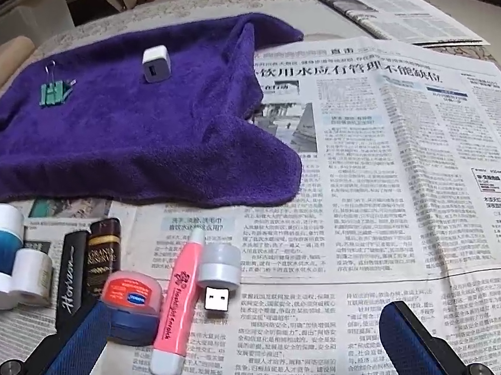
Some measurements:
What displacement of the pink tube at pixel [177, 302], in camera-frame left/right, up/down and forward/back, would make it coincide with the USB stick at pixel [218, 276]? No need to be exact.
Right 22 millimetres, up 15 millimetres, back 4 millimetres
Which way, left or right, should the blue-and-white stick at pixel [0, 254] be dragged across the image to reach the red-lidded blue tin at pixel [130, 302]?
Right
